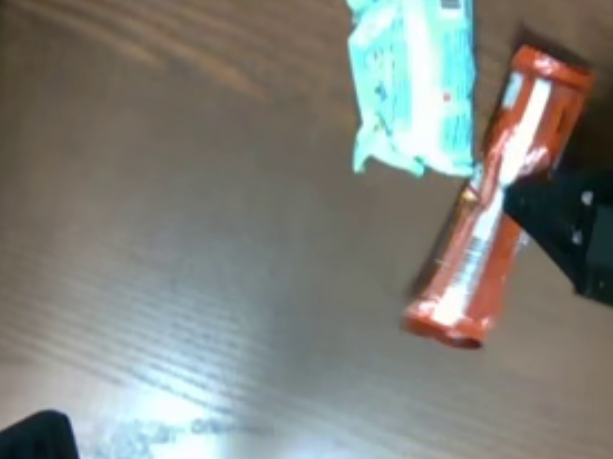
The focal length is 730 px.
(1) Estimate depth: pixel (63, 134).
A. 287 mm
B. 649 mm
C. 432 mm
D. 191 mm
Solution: C
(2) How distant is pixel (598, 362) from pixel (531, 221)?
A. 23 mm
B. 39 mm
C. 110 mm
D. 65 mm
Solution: C
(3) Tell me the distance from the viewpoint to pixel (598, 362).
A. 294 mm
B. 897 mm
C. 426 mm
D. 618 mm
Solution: C
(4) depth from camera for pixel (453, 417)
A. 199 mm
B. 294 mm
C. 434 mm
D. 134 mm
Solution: C
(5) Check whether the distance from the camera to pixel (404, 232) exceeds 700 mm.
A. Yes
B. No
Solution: B
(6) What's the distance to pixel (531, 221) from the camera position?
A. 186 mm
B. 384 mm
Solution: B
